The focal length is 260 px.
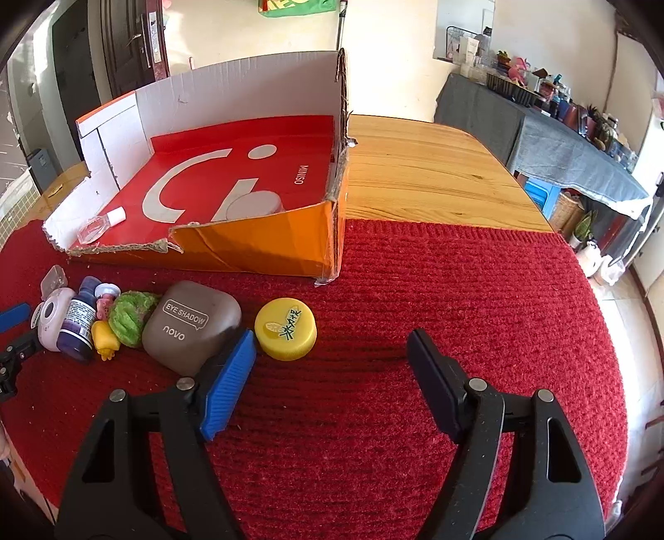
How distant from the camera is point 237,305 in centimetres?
12.1

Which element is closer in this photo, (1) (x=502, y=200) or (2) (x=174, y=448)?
(2) (x=174, y=448)

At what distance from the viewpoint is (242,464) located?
3.22 inches

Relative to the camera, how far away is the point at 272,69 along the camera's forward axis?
0.213m

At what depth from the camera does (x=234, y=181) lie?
0.711 ft

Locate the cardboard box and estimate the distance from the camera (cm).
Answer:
[266,245], 11.3 cm

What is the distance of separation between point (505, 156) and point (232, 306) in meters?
0.819

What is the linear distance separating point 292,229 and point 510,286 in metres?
0.144

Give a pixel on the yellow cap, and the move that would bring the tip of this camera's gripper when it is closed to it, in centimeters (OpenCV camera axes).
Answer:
(285, 335), offset (-2.1, -0.5, -1.7)

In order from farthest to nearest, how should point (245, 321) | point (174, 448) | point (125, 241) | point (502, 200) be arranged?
point (502, 200), point (125, 241), point (245, 321), point (174, 448)

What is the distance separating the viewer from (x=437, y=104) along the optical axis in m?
1.039

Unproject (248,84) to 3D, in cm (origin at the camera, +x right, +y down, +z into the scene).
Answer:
(-9.2, -20.3, 22.6)

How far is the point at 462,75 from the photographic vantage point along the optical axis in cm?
84.1

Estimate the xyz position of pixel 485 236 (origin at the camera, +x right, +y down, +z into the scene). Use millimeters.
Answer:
(124, -23, 176)

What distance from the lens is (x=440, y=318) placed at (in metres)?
0.130

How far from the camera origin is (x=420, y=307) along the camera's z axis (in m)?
0.134

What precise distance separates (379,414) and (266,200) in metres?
0.143

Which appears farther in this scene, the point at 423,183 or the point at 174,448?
the point at 423,183

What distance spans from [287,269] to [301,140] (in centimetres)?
19.1
